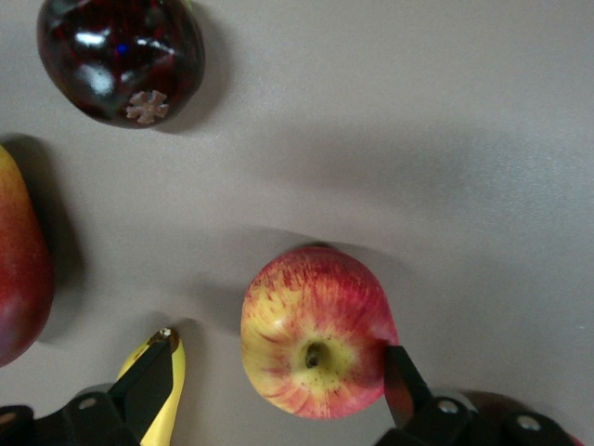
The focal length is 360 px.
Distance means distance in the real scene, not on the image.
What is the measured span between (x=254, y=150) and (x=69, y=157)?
10.0cm

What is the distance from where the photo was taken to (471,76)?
17.2cm

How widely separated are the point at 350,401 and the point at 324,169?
0.359ft

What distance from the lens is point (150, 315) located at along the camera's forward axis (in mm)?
214

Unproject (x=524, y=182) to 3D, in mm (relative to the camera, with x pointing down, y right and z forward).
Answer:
(-23, 116, 184)

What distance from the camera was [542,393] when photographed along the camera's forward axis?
21.7 cm

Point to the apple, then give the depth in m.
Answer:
[316, 344], 0.147 m

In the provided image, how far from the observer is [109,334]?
0.716 ft

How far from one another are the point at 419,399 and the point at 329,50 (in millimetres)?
153

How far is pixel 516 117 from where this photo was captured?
176mm

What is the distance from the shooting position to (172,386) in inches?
6.01

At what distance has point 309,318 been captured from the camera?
141mm

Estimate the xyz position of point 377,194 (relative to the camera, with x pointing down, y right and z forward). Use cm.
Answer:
(-1.7, 4.1, 18.9)

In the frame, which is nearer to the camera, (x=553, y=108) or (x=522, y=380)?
(x=553, y=108)

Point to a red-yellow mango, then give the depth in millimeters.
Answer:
[17, 278], 167 millimeters

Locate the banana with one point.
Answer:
(170, 409)

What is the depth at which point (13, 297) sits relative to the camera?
16.7 cm

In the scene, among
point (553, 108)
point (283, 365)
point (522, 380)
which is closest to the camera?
point (283, 365)

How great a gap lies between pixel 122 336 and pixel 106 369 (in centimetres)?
2.7

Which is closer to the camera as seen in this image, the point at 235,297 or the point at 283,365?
the point at 283,365
